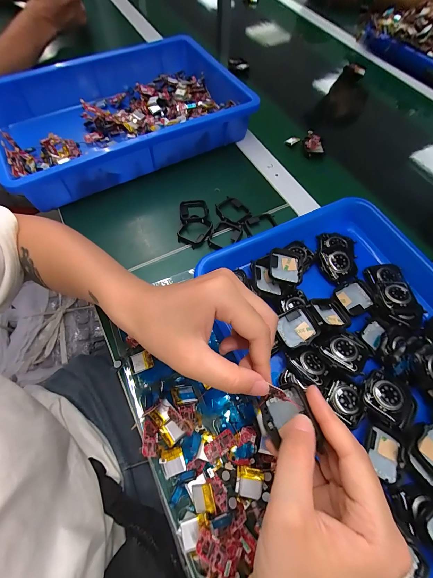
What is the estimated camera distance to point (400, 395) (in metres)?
0.23

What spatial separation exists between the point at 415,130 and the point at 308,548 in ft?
2.95

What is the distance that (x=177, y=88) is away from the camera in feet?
1.60

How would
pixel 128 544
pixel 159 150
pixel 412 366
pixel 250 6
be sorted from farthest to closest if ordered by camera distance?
1. pixel 250 6
2. pixel 159 150
3. pixel 128 544
4. pixel 412 366

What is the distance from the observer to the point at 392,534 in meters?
0.13

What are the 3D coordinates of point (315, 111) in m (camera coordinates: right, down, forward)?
(0.512, -0.914, 1.372)

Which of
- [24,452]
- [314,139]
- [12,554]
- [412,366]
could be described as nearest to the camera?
[12,554]

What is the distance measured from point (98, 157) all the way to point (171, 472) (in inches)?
14.25

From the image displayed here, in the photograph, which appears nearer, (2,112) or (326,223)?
(326,223)

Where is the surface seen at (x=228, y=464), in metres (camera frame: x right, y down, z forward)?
(0.010, 0.151, 0.229)

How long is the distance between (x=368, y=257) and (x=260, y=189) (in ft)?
0.61

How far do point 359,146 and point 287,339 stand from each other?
0.86 meters

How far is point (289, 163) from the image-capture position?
0.47 metres

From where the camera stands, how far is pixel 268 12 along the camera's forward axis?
0.82m

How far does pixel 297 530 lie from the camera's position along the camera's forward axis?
13.3cm

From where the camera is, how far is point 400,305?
271 millimetres

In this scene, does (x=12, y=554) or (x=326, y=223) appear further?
(x=326, y=223)

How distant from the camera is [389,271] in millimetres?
307

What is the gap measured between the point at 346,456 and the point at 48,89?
679mm

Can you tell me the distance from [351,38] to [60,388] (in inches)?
38.44

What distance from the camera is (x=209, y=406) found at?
0.25m

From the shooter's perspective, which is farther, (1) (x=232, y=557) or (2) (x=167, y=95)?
(2) (x=167, y=95)

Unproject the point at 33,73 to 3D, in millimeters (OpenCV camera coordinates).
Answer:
(-324, -381, 472)
